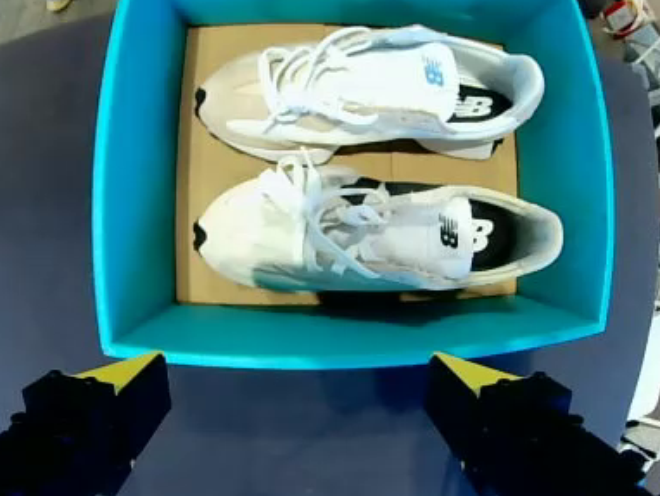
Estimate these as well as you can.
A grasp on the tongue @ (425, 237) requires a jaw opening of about 4.3 cm.
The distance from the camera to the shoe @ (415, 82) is 23.6 cm.
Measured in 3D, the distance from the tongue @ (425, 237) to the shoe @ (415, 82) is 11.0 cm.
